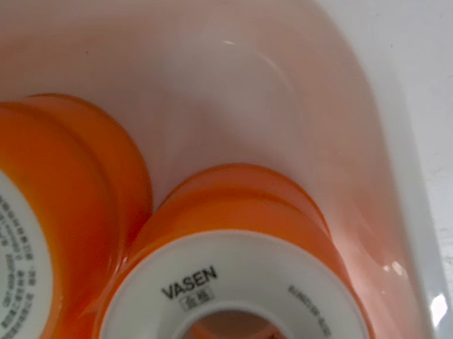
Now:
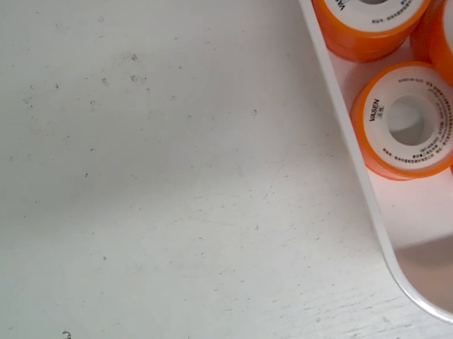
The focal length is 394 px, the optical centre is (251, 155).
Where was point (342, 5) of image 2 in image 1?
out of view
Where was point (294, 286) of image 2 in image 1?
out of view
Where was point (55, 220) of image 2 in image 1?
out of view
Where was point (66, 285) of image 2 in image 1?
out of view
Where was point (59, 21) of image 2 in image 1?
out of view
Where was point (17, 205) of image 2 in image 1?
out of view
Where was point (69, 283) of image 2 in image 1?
out of view
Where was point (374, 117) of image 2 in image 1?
out of view
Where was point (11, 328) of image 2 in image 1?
out of view
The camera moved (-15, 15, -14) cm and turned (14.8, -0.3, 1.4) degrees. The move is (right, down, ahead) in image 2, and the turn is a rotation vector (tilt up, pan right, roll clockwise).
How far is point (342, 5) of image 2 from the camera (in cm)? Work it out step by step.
Same point in image 1: out of view, so can't triangulate
Estimated depth ≈ 23.2 cm
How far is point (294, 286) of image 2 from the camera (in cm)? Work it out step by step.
Same point in image 1: out of view, so can't triangulate
Estimated depth ≈ 27.3 cm
